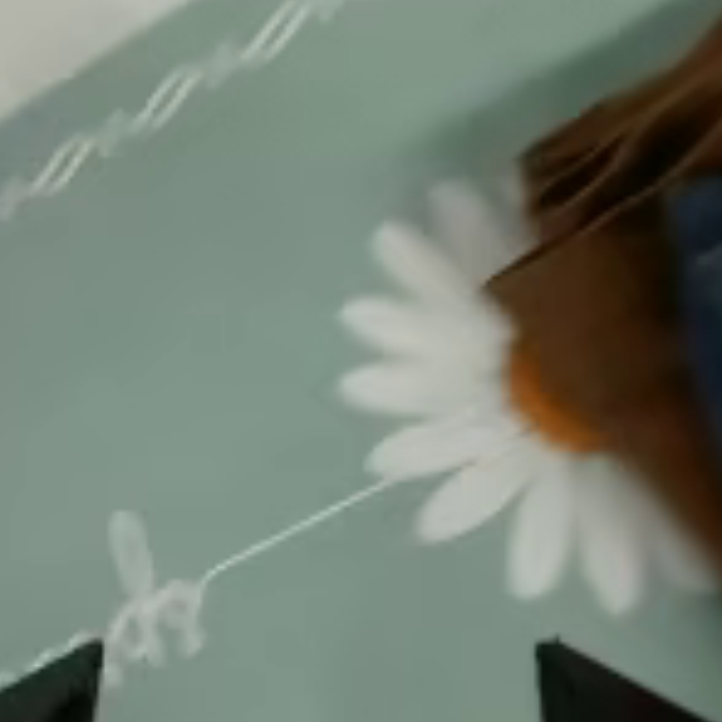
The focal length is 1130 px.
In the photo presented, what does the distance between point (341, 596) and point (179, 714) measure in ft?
0.21

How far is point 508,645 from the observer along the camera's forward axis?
30.7 centimetres

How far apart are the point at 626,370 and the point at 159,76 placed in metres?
0.15

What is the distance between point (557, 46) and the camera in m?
0.29

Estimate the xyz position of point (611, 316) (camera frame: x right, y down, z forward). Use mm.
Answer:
(62, -11, 286)

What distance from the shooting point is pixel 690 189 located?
27.3 centimetres

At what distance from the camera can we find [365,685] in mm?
318

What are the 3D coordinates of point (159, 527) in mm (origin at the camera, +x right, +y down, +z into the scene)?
(-59, 49, 326)

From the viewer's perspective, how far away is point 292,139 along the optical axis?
307 mm

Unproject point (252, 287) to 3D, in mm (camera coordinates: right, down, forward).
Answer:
(-30, -20, 313)

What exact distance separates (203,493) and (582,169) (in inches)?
5.36

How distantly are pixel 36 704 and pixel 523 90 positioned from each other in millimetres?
200

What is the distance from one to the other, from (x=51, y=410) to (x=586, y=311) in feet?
0.51

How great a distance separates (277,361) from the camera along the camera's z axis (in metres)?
0.31

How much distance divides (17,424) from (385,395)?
0.366ft

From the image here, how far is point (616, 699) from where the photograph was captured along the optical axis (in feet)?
0.54

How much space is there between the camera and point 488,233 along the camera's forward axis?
300mm

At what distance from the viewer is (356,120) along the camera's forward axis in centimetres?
30.4
